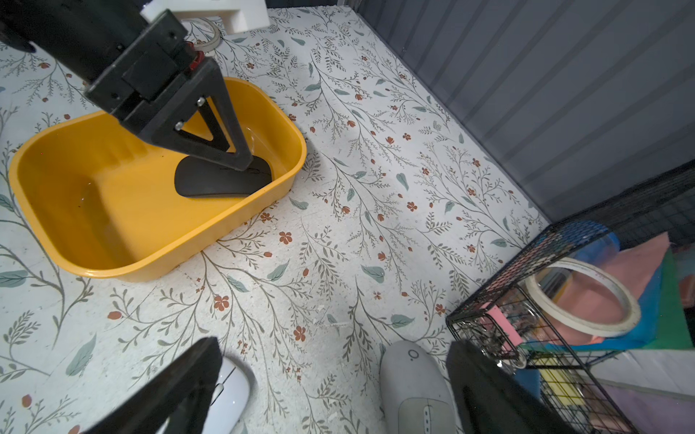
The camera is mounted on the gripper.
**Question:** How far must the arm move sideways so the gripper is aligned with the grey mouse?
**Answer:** right: 7.4 centimetres

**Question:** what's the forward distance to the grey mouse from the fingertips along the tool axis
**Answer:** 7.1 centimetres

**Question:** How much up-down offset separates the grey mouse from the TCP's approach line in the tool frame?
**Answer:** down: 15.9 centimetres

